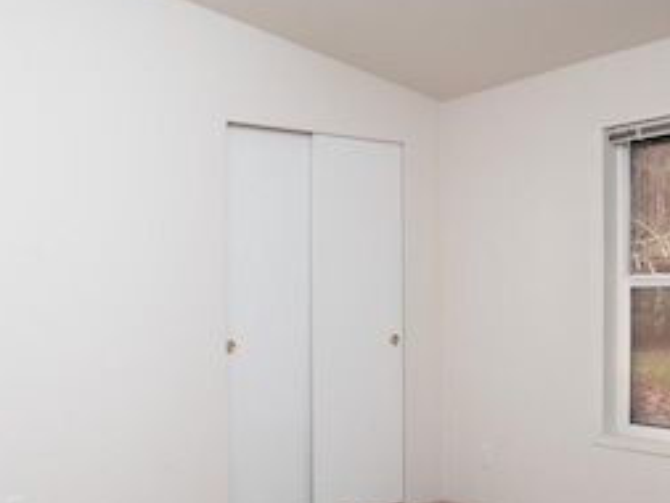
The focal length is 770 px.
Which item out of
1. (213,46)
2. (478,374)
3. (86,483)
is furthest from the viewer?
(478,374)

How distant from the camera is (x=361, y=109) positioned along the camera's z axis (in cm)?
433

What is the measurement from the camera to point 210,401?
11.8 ft

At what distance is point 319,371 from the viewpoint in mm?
4064

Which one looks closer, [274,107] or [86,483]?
[86,483]

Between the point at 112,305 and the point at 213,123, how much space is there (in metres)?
1.03

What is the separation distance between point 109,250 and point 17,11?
1.05 meters

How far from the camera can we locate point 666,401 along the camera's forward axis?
3.87 meters

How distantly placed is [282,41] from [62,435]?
87.7 inches

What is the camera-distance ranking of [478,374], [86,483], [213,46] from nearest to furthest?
[86,483] < [213,46] < [478,374]

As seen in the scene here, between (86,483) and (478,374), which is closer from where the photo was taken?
(86,483)

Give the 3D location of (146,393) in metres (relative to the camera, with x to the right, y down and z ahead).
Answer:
(-0.87, 0.65, 3.37)

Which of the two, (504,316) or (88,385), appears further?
(504,316)

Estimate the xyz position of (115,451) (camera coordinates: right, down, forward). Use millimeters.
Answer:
(-989, 896, 3251)

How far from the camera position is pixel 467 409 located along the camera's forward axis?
4.48 m

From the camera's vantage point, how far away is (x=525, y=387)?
13.8ft

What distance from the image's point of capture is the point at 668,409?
12.7 feet

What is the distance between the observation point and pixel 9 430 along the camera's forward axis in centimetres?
295

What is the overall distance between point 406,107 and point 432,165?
15.0 inches

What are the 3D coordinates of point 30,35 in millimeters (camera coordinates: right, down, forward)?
(-1288, -899, 3144)

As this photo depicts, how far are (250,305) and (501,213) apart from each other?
1.50 meters

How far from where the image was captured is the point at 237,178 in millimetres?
3863

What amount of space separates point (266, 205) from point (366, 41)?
0.94 metres
